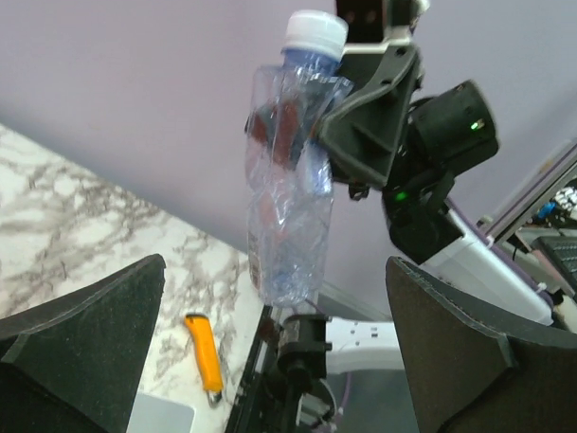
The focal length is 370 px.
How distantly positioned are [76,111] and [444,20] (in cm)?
69.1

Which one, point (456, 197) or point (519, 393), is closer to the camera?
point (519, 393)

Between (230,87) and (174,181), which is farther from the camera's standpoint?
(174,181)

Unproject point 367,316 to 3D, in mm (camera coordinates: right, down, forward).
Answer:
(175, 224, 824)

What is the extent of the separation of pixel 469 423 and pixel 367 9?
0.950 ft

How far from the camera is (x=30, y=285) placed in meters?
0.522

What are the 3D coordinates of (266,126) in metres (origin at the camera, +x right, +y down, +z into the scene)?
(-0.012, -0.050, 0.208)

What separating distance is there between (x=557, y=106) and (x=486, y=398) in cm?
68.6

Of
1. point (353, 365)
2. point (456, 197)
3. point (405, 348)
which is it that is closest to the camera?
point (405, 348)

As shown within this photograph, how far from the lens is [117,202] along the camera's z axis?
726 millimetres

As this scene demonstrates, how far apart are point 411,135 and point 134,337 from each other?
11.22 inches

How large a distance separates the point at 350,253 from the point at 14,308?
1.914 feet

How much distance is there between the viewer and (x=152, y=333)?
0.138m

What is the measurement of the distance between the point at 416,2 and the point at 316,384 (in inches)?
21.30

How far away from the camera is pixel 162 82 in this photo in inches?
26.84

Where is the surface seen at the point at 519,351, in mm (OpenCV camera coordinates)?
(40, 23, 63)

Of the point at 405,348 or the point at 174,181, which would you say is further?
the point at 174,181

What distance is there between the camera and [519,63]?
0.569 metres

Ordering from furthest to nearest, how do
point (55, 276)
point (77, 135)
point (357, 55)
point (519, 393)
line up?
point (77, 135)
point (55, 276)
point (357, 55)
point (519, 393)

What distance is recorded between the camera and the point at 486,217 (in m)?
0.705

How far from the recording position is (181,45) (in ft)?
2.109

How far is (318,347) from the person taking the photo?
48.4 centimetres

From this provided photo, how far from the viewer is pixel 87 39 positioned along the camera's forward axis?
2.182 ft
